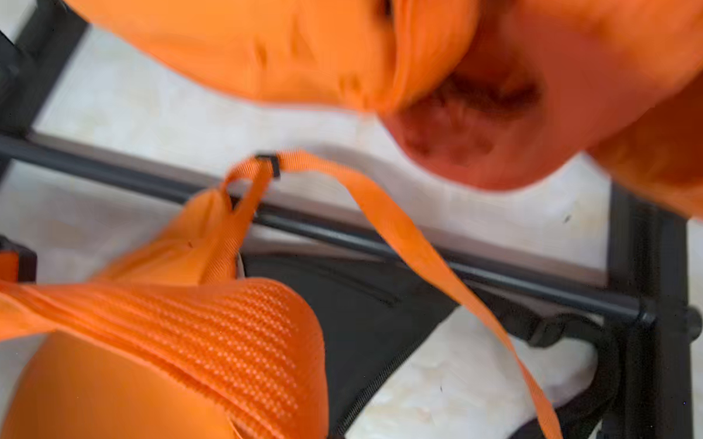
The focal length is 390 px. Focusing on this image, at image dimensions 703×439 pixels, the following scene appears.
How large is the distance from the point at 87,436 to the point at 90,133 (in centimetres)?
25.6

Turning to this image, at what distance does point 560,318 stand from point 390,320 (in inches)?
4.50

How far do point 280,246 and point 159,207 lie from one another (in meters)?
0.118

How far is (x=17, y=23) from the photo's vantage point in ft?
1.388

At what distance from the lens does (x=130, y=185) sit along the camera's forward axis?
0.317 metres

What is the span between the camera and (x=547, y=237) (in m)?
0.324

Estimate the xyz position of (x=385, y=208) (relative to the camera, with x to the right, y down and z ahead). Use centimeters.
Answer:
(2.4, -0.7, 29.8)

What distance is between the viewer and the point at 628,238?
30.0cm

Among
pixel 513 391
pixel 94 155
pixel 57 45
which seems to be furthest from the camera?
pixel 57 45

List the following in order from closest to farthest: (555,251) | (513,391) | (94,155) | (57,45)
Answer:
(513,391)
(555,251)
(94,155)
(57,45)

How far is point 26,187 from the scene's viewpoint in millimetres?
343

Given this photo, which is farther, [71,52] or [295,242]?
[71,52]

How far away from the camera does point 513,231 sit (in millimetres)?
325

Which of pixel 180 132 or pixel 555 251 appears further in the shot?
pixel 180 132

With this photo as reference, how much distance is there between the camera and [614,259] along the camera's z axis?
307 millimetres

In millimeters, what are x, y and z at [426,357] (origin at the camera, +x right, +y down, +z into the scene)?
(53, 94, 287)

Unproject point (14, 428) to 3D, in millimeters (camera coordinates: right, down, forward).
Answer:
(-227, 131, 241)

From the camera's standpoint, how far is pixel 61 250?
321 mm

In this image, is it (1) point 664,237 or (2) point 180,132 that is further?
(2) point 180,132

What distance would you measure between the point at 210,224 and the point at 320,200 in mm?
97

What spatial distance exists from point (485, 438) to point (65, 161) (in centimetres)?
38.7

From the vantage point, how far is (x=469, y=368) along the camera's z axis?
0.284 meters

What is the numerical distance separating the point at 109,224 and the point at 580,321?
377mm
